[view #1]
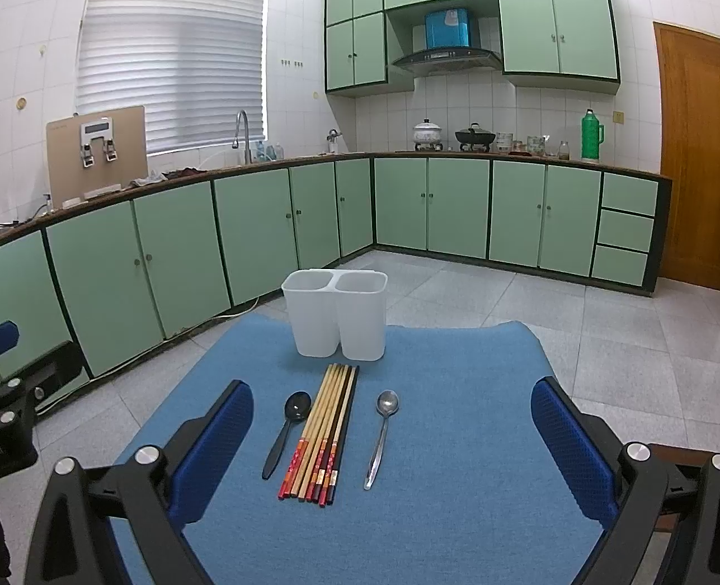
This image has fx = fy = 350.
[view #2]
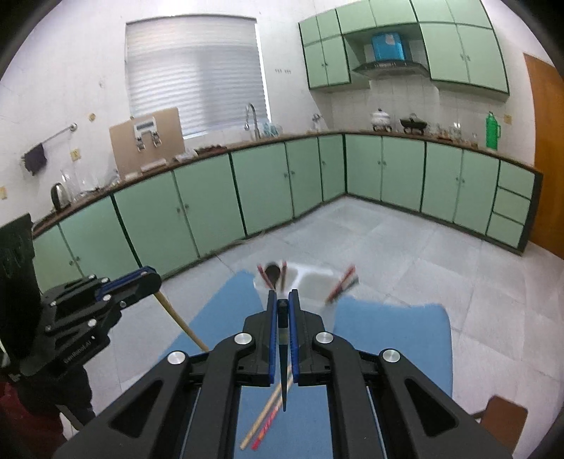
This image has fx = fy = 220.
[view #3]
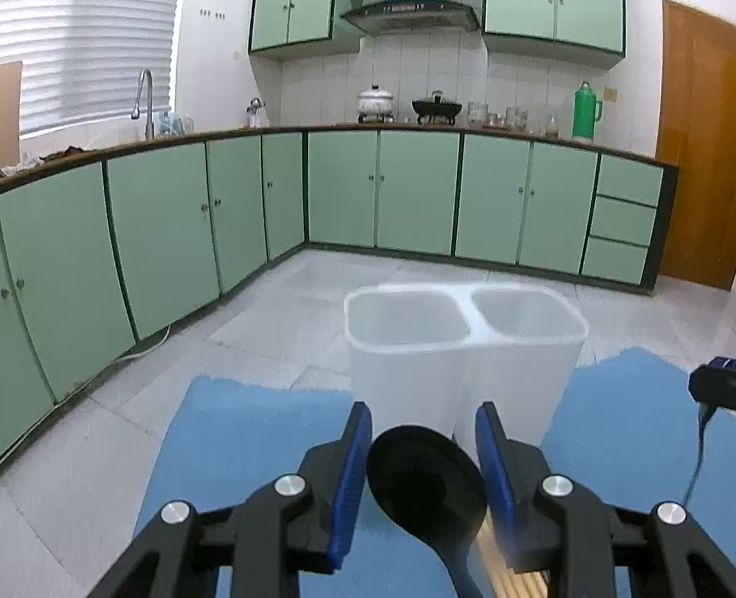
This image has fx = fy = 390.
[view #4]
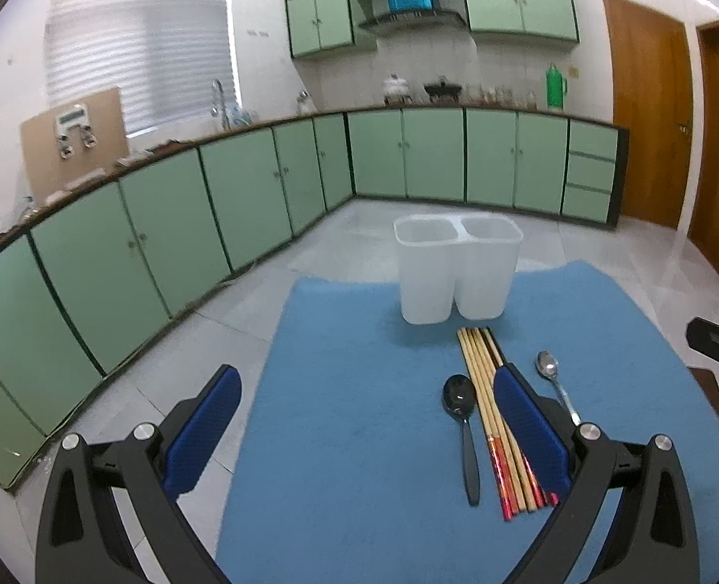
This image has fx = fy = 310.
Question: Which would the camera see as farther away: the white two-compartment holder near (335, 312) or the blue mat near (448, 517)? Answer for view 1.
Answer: The white two-compartment holder is farther.

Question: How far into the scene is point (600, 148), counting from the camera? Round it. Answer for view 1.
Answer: 192 cm.

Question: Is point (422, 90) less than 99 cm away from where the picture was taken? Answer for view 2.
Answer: Nope

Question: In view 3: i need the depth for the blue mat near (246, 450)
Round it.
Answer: About 29 cm from the camera.

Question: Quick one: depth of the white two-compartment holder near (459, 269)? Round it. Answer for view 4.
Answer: 34 cm or so.

